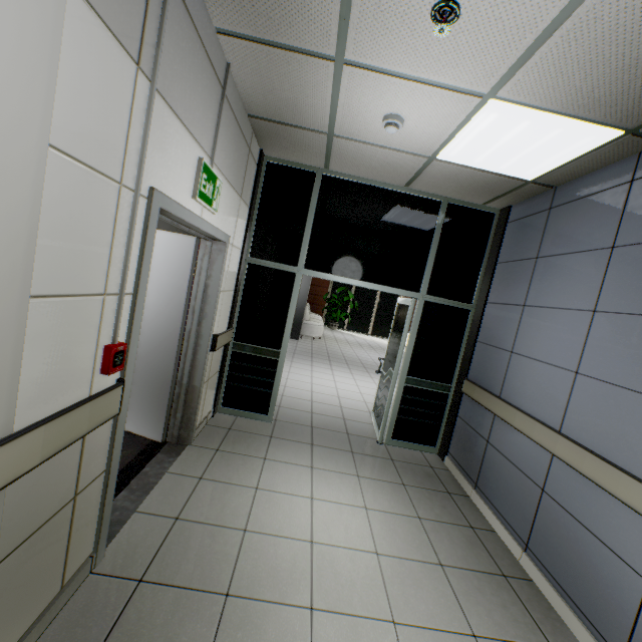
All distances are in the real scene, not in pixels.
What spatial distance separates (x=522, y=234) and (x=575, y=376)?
1.74 meters

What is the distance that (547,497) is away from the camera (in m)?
2.52

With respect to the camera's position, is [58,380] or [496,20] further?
[496,20]

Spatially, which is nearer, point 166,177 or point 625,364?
point 166,177

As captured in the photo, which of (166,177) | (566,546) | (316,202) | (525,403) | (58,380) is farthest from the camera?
(316,202)

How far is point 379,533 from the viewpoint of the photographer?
103 inches

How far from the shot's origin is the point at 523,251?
344 centimetres

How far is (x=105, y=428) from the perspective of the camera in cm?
171

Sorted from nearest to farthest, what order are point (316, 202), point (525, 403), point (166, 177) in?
point (166, 177) < point (525, 403) < point (316, 202)

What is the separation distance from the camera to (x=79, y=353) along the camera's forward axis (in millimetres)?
1386

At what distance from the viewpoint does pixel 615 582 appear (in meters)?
1.92

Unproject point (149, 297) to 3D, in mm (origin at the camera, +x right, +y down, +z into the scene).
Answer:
(-1698, -234, 3188)

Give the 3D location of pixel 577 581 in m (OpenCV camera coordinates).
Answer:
(1.72, 1.74, 2.15)

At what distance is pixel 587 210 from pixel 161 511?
416 centimetres

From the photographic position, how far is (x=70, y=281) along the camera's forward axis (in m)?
1.25

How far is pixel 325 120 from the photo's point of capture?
2814 mm

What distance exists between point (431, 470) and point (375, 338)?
12817 mm

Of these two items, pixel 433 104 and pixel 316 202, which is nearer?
pixel 433 104

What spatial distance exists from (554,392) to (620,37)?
230cm

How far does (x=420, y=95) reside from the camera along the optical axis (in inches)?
87.6

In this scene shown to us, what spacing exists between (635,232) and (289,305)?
3230mm

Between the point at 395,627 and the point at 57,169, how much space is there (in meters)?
2.78

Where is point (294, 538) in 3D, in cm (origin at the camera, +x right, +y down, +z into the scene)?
(-20, 161, 238)
